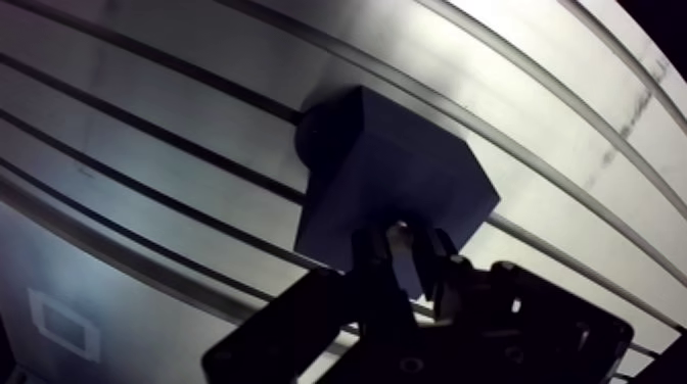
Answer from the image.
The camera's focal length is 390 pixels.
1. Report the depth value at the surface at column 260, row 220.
0.272 m.
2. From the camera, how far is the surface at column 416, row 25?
0.200 m.
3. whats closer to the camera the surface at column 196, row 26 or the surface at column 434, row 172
The surface at column 434, row 172.
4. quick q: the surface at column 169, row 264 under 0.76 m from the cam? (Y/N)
Y.
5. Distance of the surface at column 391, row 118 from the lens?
0.190 m.
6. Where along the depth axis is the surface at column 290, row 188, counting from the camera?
0.262 m.
